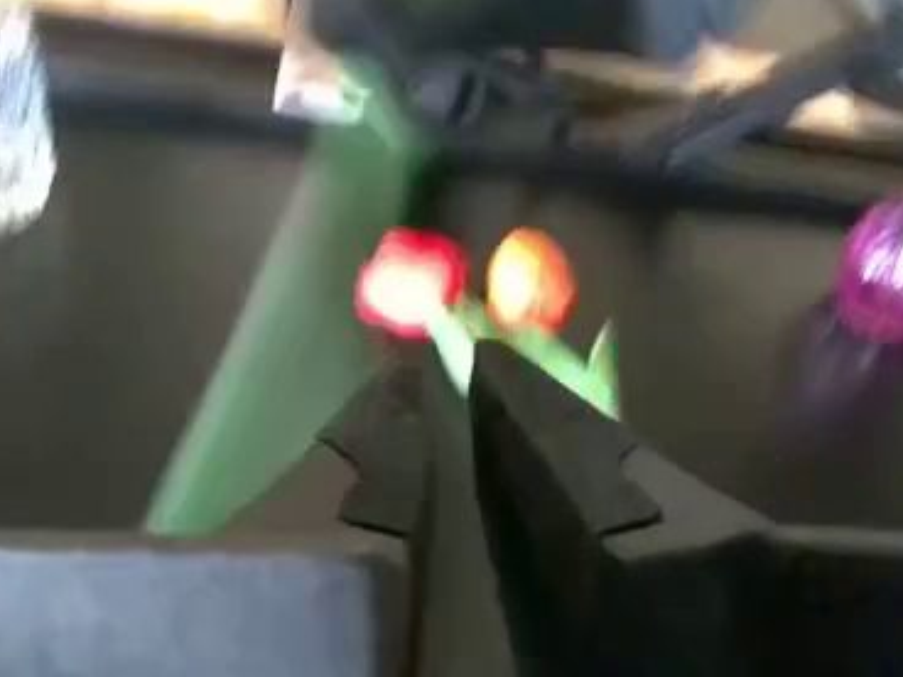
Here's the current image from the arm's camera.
How far laterally do the gripper fingers have to travel to be aligned with the flower at (411, 283)? Answer: 1 mm to the left
Please report the distance between the lens and the flower at (411, 283). Answer: 339 mm
